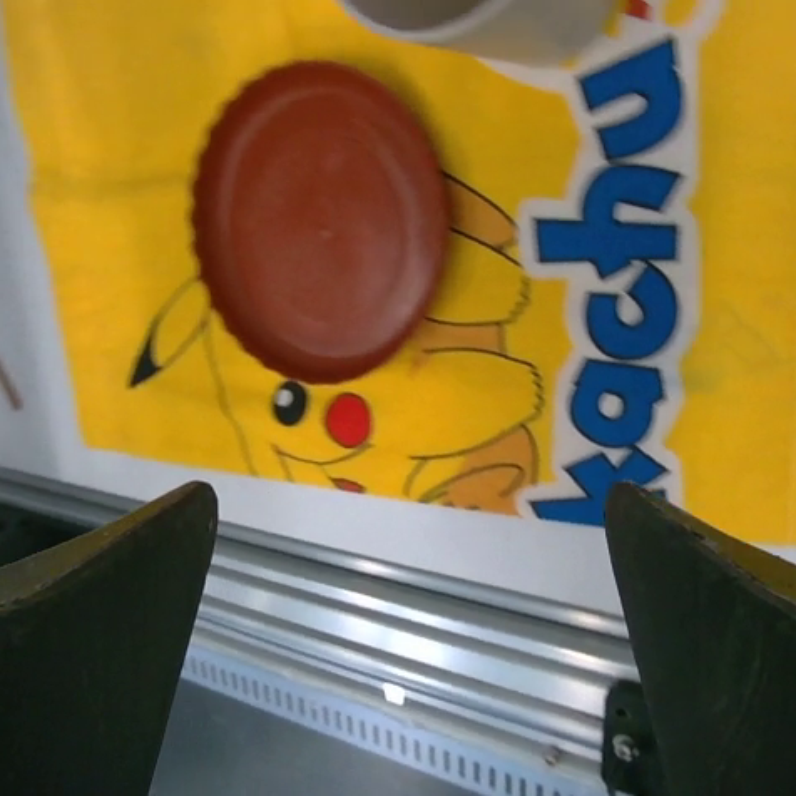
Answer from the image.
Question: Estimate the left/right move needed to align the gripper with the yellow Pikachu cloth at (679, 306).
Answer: right: 123 millimeters

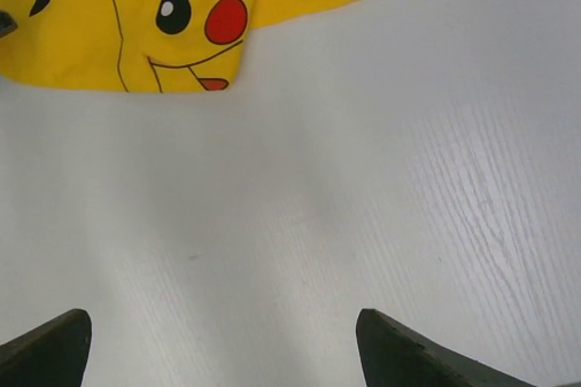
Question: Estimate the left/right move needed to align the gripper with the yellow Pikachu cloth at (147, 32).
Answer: left: 63 millimeters

